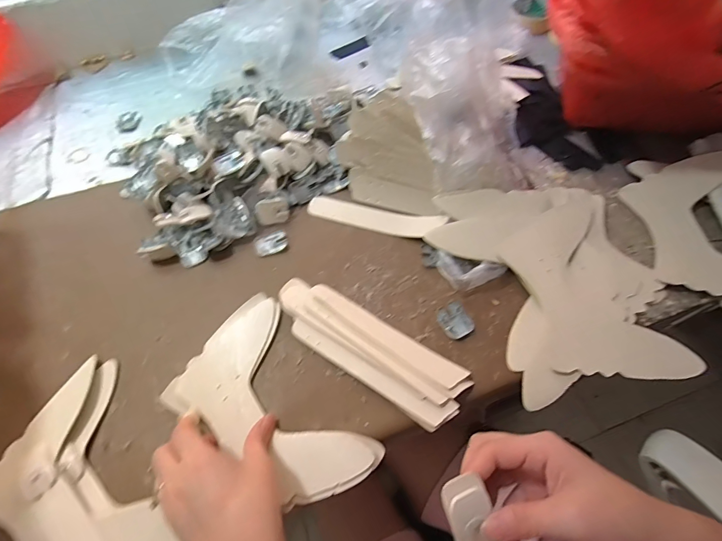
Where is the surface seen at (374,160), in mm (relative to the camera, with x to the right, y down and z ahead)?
(18, -142, 492)

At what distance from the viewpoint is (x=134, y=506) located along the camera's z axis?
348mm

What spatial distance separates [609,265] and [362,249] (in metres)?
0.29

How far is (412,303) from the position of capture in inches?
17.04

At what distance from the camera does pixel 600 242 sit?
454mm

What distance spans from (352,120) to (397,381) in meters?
0.33

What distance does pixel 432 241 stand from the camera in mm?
447

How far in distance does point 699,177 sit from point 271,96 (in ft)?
2.00

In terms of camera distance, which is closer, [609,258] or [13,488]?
[13,488]

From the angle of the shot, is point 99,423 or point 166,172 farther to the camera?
point 166,172

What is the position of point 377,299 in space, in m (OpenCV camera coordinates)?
(0.019, 0.033, 0.437)

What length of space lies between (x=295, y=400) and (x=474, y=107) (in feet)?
1.32

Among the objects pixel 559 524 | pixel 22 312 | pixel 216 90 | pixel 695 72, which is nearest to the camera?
pixel 559 524

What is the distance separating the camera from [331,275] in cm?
45.6

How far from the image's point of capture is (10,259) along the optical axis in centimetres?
48.9

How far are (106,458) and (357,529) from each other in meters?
0.33

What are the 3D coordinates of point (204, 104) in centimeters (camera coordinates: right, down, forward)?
(-25.9, -27.5, 62.9)

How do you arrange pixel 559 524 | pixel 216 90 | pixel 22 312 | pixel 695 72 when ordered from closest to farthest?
pixel 559 524 → pixel 695 72 → pixel 22 312 → pixel 216 90

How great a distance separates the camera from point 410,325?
0.42 m

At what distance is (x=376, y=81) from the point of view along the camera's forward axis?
0.65m

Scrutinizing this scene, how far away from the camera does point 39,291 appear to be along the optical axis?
1.509 ft

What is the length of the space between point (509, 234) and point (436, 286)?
0.352 ft

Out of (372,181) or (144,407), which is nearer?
(144,407)
